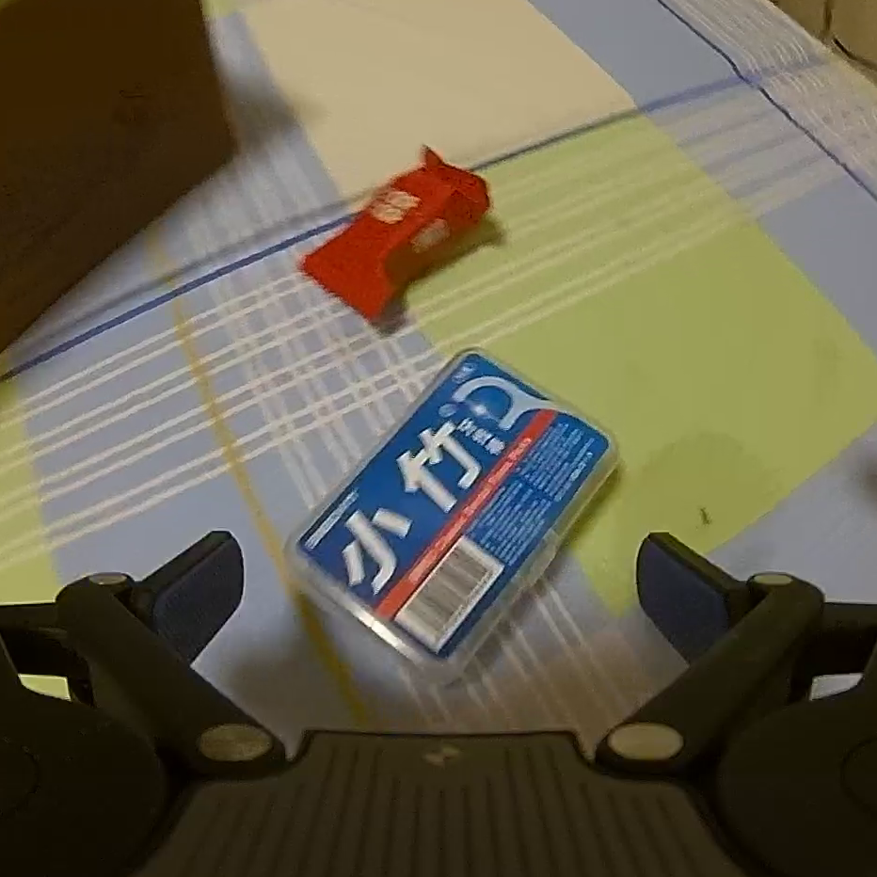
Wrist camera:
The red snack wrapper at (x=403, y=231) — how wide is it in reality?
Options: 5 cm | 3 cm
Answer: 3 cm
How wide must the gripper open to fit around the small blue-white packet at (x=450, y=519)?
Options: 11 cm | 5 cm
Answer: 5 cm
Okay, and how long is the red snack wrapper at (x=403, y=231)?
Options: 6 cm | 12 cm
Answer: 6 cm
